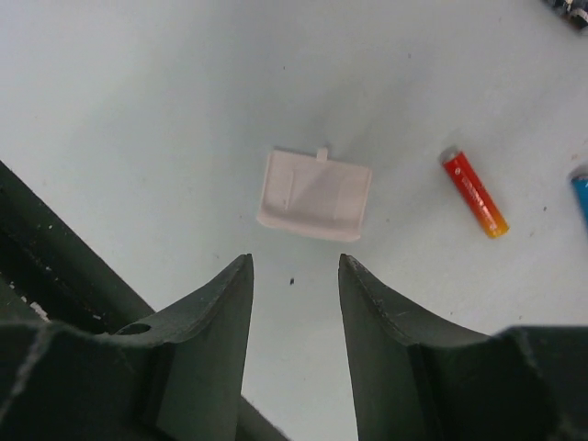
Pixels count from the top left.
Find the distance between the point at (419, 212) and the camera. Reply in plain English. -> 6.8 in or so.
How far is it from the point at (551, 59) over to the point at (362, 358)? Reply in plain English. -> approx 6.3 in
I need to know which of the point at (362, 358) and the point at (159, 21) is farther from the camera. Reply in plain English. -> The point at (159, 21), I'd say.
